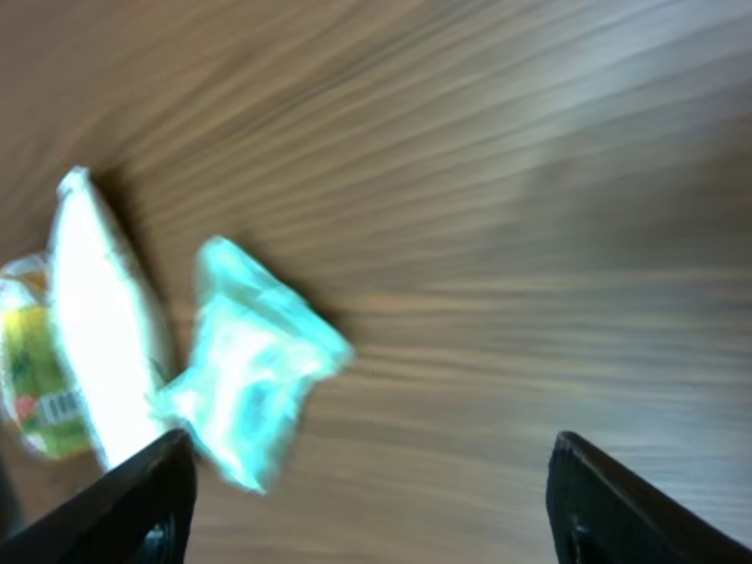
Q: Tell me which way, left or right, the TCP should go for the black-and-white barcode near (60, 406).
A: left
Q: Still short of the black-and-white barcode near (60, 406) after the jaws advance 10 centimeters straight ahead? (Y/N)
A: Y
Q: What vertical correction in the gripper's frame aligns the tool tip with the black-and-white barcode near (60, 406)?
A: down: 16.6 centimeters
